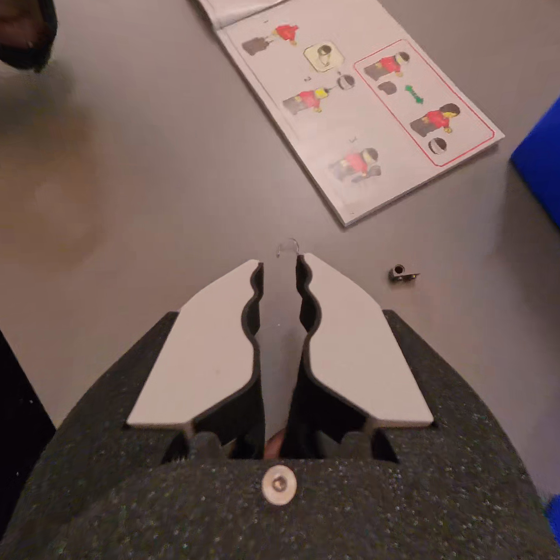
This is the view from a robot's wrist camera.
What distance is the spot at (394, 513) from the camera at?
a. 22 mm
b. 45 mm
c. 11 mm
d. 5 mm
b.
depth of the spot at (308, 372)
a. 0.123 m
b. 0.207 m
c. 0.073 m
c.
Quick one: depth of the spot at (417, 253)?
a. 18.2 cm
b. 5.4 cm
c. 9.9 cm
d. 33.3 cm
a.
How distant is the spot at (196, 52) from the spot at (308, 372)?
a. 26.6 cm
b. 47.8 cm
a.
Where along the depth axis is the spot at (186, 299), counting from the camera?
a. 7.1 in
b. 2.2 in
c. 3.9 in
a.
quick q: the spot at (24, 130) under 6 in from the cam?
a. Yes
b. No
b.
